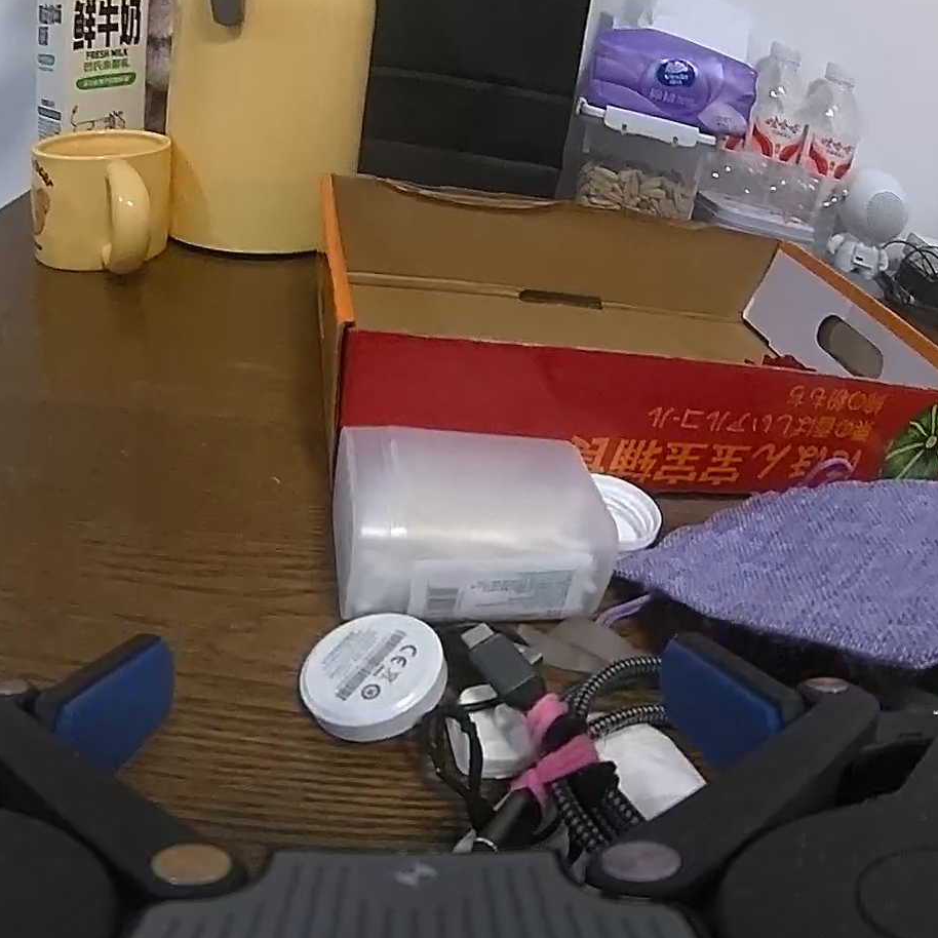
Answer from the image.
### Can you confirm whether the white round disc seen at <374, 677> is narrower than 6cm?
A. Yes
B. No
A

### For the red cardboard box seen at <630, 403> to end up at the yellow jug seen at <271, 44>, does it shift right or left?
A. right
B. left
B

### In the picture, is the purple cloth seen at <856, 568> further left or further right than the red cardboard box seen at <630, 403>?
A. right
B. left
A

